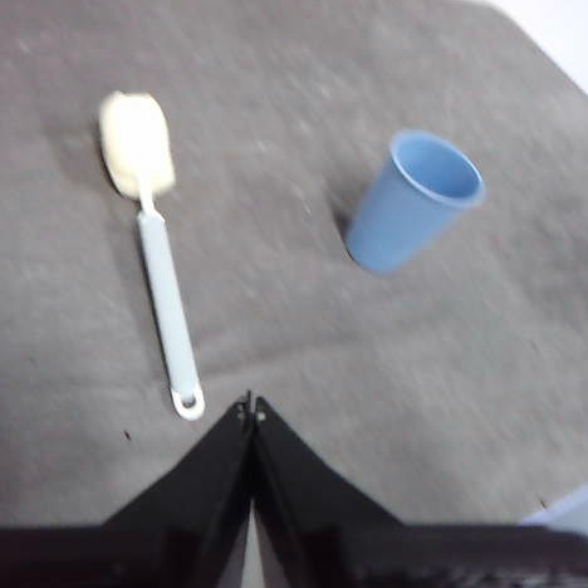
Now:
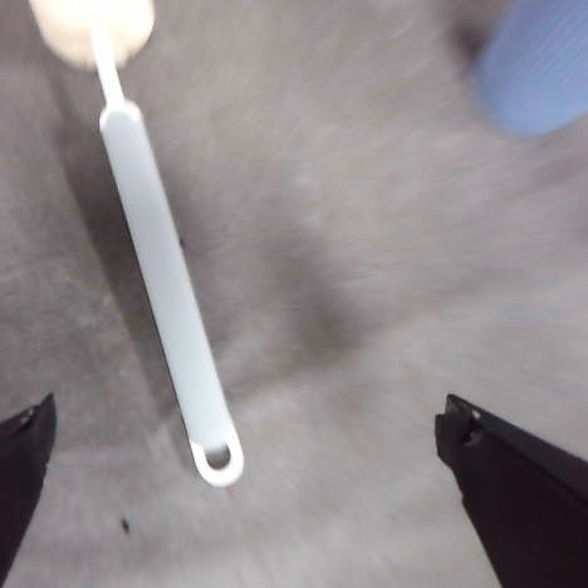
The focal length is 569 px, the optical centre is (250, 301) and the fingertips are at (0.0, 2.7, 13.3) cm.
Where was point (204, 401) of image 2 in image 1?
[184, 370]
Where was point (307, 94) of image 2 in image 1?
[252, 230]
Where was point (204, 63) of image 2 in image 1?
[194, 205]
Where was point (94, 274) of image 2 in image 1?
[122, 300]
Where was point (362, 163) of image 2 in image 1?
[282, 269]
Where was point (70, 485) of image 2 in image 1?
[95, 407]
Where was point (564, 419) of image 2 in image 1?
[388, 416]
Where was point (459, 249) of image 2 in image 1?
[333, 320]
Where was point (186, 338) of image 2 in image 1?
[177, 334]
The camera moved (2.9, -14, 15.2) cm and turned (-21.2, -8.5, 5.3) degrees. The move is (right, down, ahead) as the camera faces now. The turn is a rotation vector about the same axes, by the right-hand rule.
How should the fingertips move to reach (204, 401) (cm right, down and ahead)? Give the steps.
In image 1: (184, 370)
Lens distortion: small
With the camera's turn undone = (184, 370) rotated by (21.2, 8.5, -5.3) degrees = (266, 158)
Disparity in y = 158 - 401 = -243 px
Pixels from centre = 158 - 301 = -143 px
Depth = (focal length * move down - pixels from centre * move ahead) / disparity = (569 * (-14) - (-143) * 15.2) / (-243) = (-7966 - (-2173.6)) / (-243) = -5792.4 / (-243) = 23.8 cm
Right of the camera = (x - centre x) * depth / focal length = (204 - 250) * 23.8 / 569 = -1.9 cm
Down from the camera = (y - centre y) * depth / focal length = (401 - 301) * 23.8 / 569 = 4.2 cm
From the fingertips = (right, down, depth) - fingertips = (-1.9, 4.2, 23.8) - (0.0, 2.7, 13.3) = (-1.9, 1.5, 10.5) cm
Between the fingers? no
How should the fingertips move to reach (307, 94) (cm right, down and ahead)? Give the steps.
In image 1: (252, 230)
Lens distortion: small
With the camera's turn undone = (252, 230) rotated by (21.2, 8.5, -5.3) degrees = (325, -12)
Disparity in y = -12 - 94 = -106 px
Pixels from centre = -12 - 301 = -313 px
Depth = (focal length * move down - pixels from centre * move ahead) / disparity = (569 * (-14) - (-313) * 15.2) / (-106) = (-7966 - (-4757.6)) / (-106) = -3208.4 / (-106) = 30.3 cm
Right of the camera = (x - centre x) * depth / focal length = (307 - 250) * 30.3 / 569 = 3.0 cm
Down from the camera = (y - centre y) * depth / focal length = (94 - 301) * 30.3 / 569 = -11.0 cm
From the fingertips = (right, down, depth) - fingertips = (3.0, -11.0, 30.3) - (0.0, 2.7, 13.3) = (3.0, -13.7, 17.0) cm
Between the fingers? no
